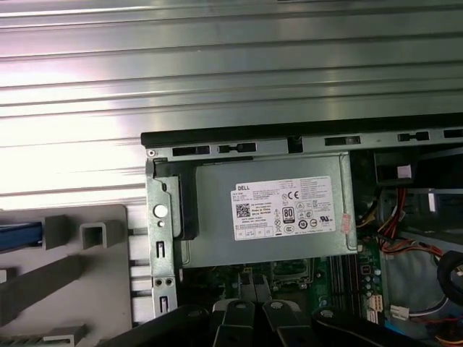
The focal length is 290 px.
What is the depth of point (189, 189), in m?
0.210
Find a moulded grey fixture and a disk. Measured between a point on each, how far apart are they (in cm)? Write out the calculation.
Moulded grey fixture: at (87, 290), depth ≈ 36.0 cm
Disk: at (21, 236), depth ≈ 29.3 cm
Offset in the image plane ≈ 9.0 cm
Depth offset = 36.0 − 29.3 = 6.7 cm
Total distance = √(offset in the image plane² + depth offset²) = √(9.0² + 6.7²) = 11.2 cm
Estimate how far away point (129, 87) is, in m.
0.379
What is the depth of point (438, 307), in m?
0.362
